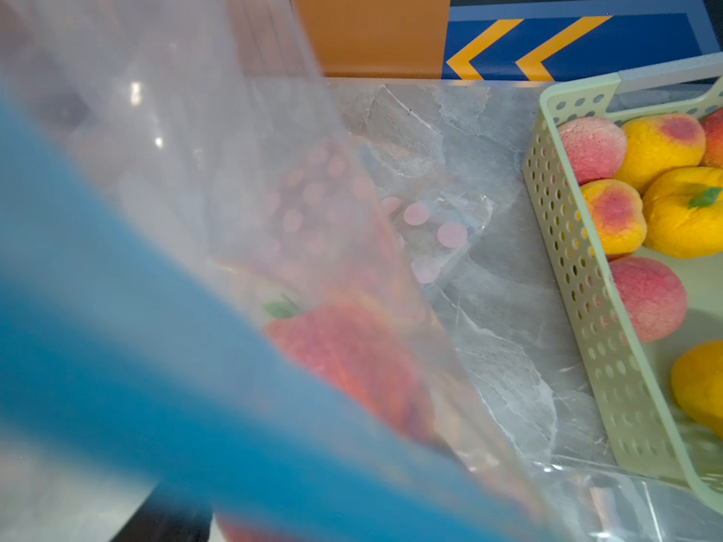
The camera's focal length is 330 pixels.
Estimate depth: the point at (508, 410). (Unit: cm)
28.9 cm
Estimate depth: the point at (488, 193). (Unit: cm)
37.1 cm
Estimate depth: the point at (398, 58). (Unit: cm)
46.4 cm
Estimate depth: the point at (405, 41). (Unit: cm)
44.1 cm
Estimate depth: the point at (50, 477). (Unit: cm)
29.3 cm
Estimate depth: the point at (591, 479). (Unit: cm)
26.7 cm
